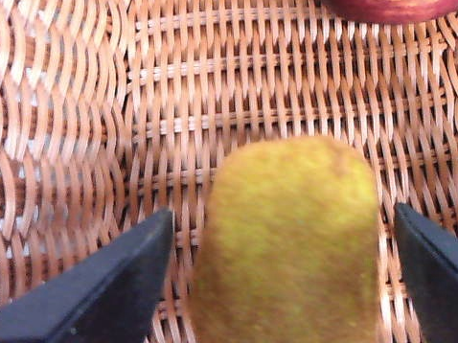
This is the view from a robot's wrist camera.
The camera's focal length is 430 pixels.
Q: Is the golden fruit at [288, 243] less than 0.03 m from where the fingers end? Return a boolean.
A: True
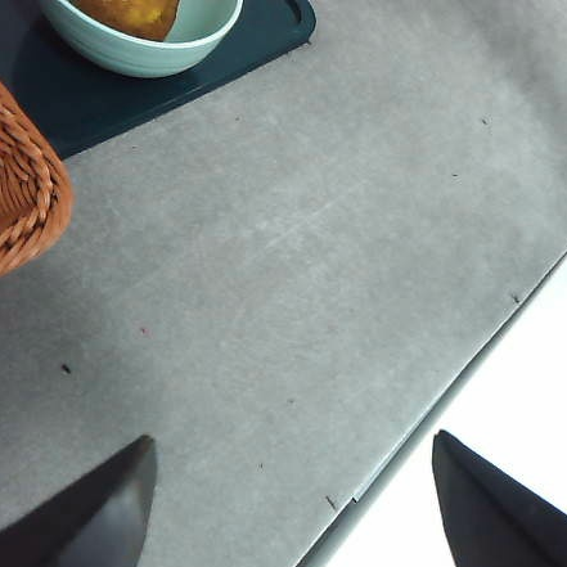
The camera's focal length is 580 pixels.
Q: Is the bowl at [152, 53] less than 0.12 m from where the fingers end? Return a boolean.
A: False
